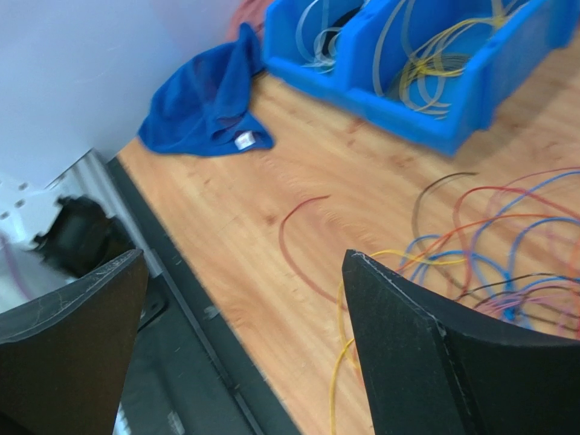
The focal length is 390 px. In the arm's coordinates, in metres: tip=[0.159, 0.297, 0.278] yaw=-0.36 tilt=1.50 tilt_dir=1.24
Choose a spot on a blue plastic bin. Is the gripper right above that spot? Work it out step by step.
Blue plastic bin: pixel (508, 50)
Spot straight below the gripper: (365, 391)
Error right in the picture ≈ 0.197 m
Error up in the picture ≈ 0.265 m
Picture right, in the arm's axes = (cos(yaw), sin(yaw)) = (cos(-0.36), sin(-0.36)) = (0.936, -0.352)
Picture up, in the arm's axes = (-sin(yaw), cos(yaw)) = (0.352, 0.936)
Move = error right · picture right + error up · picture up = 0.197 · (0.936, -0.352) + 0.265 · (0.352, 0.936) = (0.278, 0.179) m
New position = tip + move = (0.159, 0.297) + (0.278, 0.179) = (0.437, 0.476) m
Length of the move = √(0.278² + 0.179²) = 0.331 m
Lined up (within 0.02 m)? 0.331 ≥ 0.02, so no
